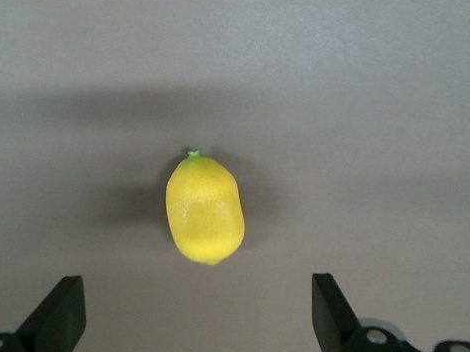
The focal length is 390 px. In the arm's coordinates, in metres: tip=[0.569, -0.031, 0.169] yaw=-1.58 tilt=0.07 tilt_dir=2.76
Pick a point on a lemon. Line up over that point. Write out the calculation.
Lemon: at (203, 209)
Spot straight below the gripper: (212, 186)
Error right in the picture ≈ -0.006 m
Error up in the picture ≈ -0.015 m
Picture right, in the arm's axes = (cos(yaw), sin(yaw)) = (cos(-1.58), sin(-1.58)) = (-0.009, -1.000)
Picture up, in the arm's axes = (-sin(yaw), cos(yaw)) = (1.000, -0.009)
Move = error right * picture right + error up * picture up = -0.006 * (-0.009, -1.000) + (-0.015) * (1.000, -0.009) = (-0.015, 0.006) m
Goal = tip + move = (0.569, -0.031) + (-0.015, 0.006) = (0.554, -0.025) m
Distance to move = sqrt((-0.015)^2 + 0.006^2) = 0.016 m
Already lined up (within 0.02 m)? 0.016 < 0.02, so yes
